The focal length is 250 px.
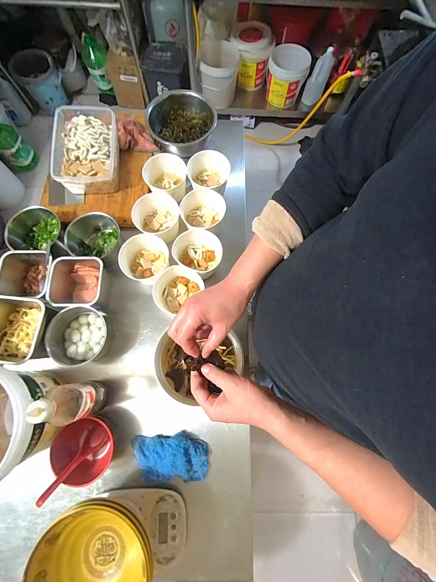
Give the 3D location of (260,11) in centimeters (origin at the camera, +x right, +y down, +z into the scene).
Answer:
(25.5, -169.7, 149.3)

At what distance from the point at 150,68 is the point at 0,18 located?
0.939 meters

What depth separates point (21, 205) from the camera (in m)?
1.685

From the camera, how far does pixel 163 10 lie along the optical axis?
4.928ft

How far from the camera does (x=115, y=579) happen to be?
0.445 m

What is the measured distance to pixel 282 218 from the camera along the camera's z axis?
1.178ft

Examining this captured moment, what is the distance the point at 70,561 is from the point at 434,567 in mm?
557

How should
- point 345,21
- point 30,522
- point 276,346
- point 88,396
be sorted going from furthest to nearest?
point 345,21 > point 30,522 > point 88,396 > point 276,346

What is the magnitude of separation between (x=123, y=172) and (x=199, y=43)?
4.720 ft

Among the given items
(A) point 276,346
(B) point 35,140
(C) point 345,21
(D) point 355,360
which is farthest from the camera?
(B) point 35,140

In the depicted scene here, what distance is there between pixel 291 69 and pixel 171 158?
142.0cm

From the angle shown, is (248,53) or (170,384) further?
(248,53)

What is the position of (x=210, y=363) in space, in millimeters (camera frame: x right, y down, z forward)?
(-13, 119, 413)

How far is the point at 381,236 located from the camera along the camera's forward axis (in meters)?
0.207

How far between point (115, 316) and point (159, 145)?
529 millimetres

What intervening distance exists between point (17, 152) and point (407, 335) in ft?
7.241

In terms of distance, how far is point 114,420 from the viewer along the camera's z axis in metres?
0.625

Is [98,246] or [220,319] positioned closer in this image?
[220,319]

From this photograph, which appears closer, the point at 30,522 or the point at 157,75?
the point at 30,522

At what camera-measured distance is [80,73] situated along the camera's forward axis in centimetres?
187.1

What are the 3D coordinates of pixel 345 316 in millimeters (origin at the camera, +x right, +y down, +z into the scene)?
(123, 24, 238)

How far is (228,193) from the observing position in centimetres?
76.0

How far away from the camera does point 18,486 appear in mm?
560
